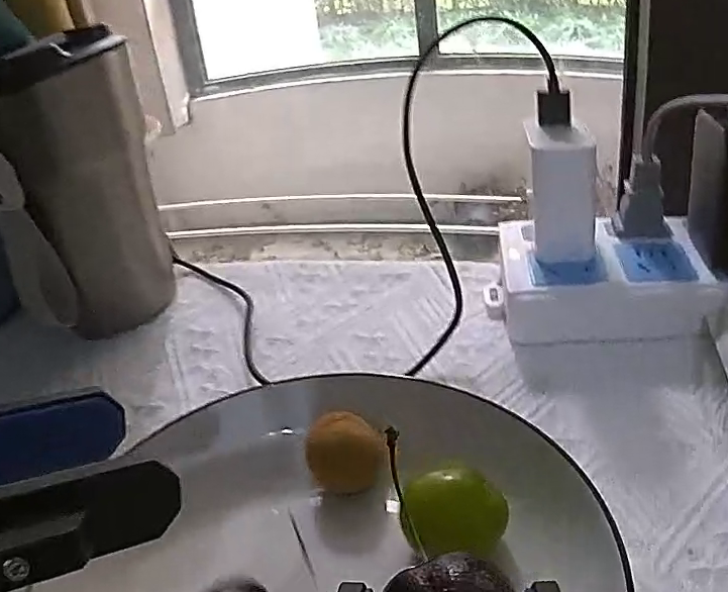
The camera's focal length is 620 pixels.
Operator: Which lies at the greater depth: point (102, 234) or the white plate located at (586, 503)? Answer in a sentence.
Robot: In terms of distance to the camera, between point (102, 234) and the white plate located at (586, 503) the larger belongs to point (102, 234).
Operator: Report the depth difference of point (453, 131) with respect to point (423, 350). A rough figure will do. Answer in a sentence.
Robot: Behind point (423, 350), at a greater camera distance, sits point (453, 131), by 1.46 metres.
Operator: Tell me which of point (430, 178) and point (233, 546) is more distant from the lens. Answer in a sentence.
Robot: Of point (430, 178) and point (233, 546), the camera is farther from point (430, 178).
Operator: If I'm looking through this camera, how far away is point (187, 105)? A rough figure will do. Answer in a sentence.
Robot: Relative to the camera, point (187, 105) sits at a depth of 1.93 metres.
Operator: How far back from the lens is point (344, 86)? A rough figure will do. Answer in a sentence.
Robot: In camera coordinates, point (344, 86) has a depth of 1.76 metres.
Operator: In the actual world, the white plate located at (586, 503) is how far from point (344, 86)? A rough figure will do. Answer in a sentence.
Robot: The Euclidean distance from the white plate located at (586, 503) to point (344, 86) measures 1.74 metres.
